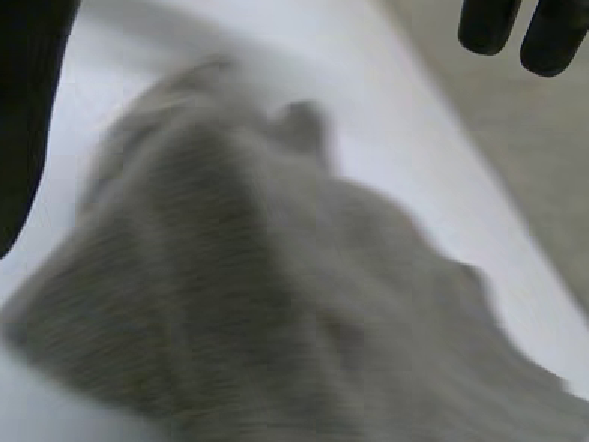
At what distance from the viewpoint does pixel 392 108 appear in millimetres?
696

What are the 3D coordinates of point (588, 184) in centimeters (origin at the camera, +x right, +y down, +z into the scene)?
(32.9, -4.1, 65.1)

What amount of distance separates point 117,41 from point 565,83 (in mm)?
505

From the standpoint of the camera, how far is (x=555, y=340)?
577 millimetres

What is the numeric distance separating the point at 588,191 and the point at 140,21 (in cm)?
50.2

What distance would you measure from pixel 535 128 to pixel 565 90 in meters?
0.054

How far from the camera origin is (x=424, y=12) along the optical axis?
2.749ft

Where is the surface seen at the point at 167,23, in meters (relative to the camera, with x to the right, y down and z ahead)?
(-0.112, -0.175, 0.519)

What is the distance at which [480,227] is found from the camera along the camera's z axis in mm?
636

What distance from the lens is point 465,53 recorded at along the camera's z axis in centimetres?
78.2

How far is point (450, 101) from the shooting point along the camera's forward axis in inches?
31.33

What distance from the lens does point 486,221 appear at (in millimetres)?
653

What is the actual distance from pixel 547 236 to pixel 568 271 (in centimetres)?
4.6

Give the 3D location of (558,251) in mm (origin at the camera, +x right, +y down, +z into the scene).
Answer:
(303, 35, 672)

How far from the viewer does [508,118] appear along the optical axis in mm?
729

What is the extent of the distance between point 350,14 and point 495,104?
23.2 cm

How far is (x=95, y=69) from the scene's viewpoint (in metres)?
0.429
